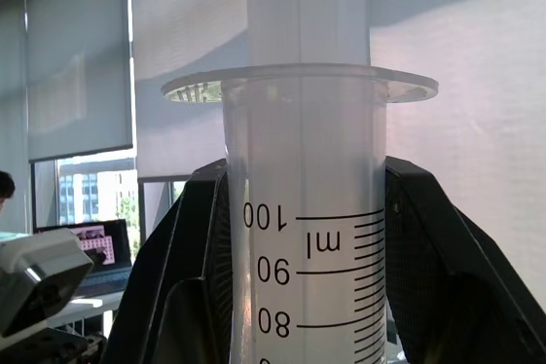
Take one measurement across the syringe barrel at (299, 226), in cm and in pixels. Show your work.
True size ≈ 3.3 cm
Edge pixels: (232, 226), (383, 226)
Size in pixels = 383 - 232 = 151 px
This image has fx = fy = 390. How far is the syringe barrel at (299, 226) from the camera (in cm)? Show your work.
Depth = focal length × true size / size in pixels = 390 × 3.3 / 151 = 8.5 cm
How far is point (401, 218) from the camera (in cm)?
7.9
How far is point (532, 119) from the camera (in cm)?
68.6
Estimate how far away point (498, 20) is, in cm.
72.4
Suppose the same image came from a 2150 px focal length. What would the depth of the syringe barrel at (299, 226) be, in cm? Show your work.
Depth = focal length × true size / size in pixels = 2150 × 3.3 / 151 = 47.0 cm
